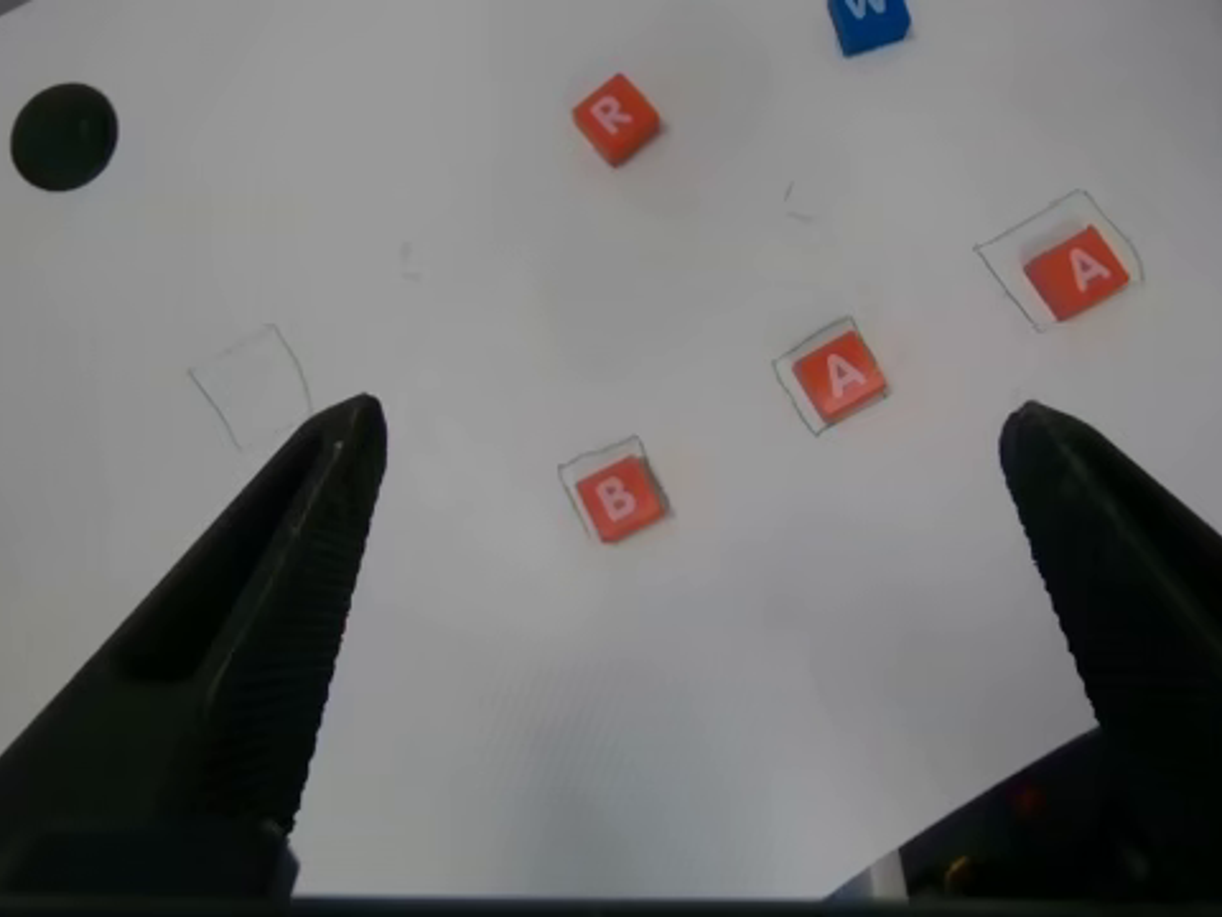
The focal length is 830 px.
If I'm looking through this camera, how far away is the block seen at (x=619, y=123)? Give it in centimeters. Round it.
The block seen at (x=619, y=123) has a depth from the camera of 38 cm.

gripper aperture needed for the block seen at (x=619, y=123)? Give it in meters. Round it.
Width-wise, the block seen at (x=619, y=123) comes in at 0.03 m.

